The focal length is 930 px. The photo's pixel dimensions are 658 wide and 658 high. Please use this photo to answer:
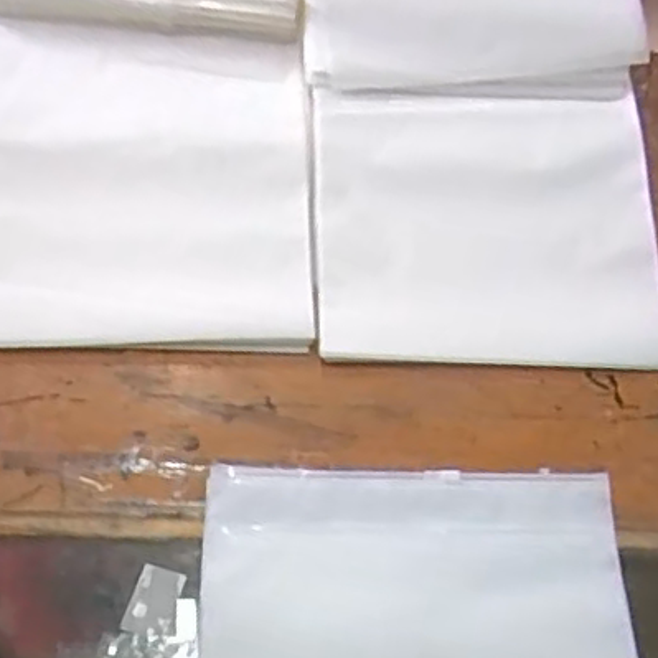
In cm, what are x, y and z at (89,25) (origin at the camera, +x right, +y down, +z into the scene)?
(-18.5, -23.2, 74.1)

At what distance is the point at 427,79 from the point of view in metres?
0.733

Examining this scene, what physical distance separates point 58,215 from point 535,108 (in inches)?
14.42

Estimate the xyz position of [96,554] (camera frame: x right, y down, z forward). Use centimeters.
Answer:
(-20.9, 20.3, 80.9)

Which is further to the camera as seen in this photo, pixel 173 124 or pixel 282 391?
pixel 173 124

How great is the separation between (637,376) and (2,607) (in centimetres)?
57.9

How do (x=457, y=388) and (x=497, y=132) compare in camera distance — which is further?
(x=497, y=132)

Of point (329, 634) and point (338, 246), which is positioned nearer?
point (329, 634)

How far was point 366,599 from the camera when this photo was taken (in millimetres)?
537

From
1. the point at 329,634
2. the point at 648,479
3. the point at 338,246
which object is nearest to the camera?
the point at 329,634

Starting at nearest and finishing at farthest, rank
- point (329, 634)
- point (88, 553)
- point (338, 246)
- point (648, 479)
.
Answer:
point (329, 634) < point (648, 479) < point (338, 246) < point (88, 553)

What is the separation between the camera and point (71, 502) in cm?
55.5

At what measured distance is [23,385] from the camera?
1.967 ft

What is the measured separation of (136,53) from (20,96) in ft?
0.315

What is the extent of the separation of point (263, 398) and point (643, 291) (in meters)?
0.286

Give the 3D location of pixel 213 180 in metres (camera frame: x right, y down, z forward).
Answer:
(-0.087, -0.109, 0.705)

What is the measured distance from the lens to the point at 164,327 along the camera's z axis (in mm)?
632

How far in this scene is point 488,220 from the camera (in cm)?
69.1

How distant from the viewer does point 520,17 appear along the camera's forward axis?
0.734m

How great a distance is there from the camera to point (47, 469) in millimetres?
566

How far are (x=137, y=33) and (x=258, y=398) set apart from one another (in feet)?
1.064

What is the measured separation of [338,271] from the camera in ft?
2.162

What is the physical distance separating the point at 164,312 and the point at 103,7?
0.263 metres
